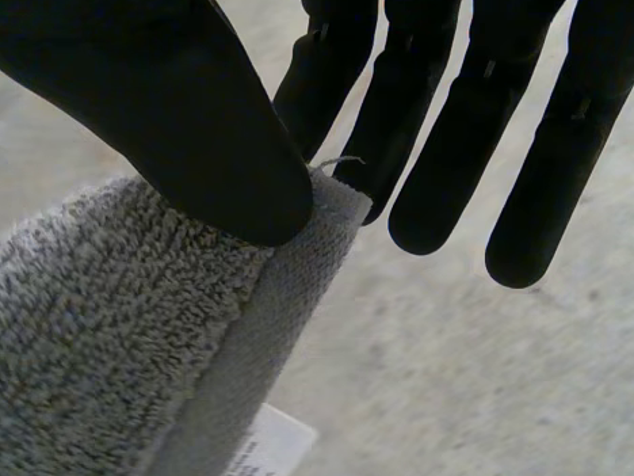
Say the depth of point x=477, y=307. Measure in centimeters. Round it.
~60 centimeters
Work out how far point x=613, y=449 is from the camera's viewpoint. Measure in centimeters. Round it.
~53 centimeters
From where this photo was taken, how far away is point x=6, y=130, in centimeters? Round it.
~80 centimeters
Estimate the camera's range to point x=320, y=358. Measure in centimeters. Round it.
~63 centimeters
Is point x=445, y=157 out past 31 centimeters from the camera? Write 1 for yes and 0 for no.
0
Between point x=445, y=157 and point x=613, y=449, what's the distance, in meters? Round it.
~0.54 meters
